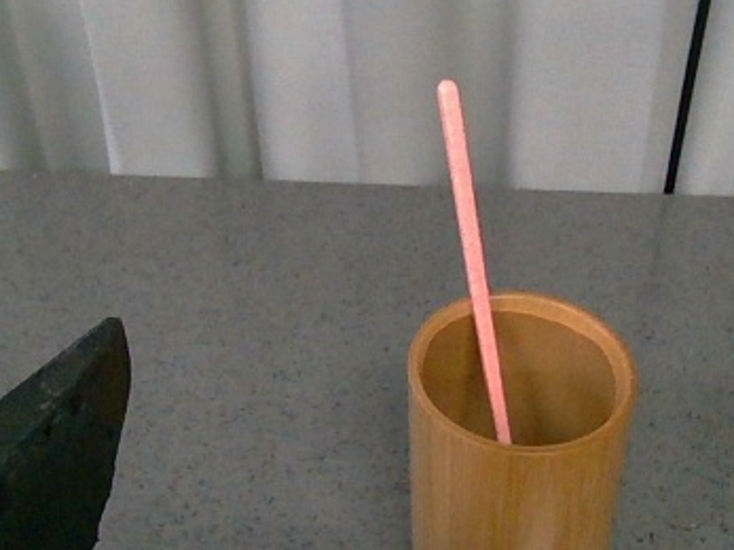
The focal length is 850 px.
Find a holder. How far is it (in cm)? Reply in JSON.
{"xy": [521, 474], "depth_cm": 27.7}
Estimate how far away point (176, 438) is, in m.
0.44
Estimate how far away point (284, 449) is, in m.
0.43
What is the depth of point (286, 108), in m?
0.64
